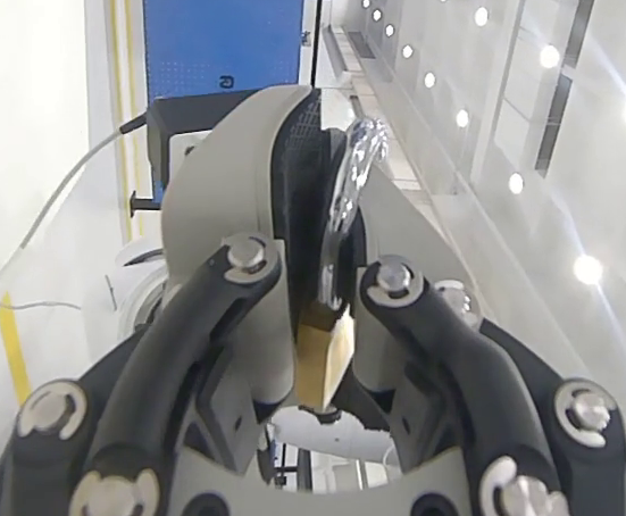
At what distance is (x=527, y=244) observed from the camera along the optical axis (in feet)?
34.078

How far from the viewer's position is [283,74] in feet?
10.689

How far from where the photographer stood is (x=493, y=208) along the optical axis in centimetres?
1111.3

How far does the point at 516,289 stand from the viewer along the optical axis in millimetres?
10678

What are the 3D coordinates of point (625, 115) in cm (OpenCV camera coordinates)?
(501.7, -221.7, 818.9)

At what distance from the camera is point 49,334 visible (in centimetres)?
251.9

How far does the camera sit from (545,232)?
9.973 meters

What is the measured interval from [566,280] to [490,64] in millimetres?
4586

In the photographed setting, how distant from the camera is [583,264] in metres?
9.191

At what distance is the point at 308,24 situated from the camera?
3068 mm

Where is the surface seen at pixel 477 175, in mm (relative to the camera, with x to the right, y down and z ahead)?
(3482, -1707, 11261)

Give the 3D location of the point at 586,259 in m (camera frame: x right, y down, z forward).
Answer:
(4.640, 0.054, 9.165)

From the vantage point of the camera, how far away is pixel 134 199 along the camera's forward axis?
11.825 ft

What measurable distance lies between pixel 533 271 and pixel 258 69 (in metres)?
8.480

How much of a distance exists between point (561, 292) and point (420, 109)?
5673 mm
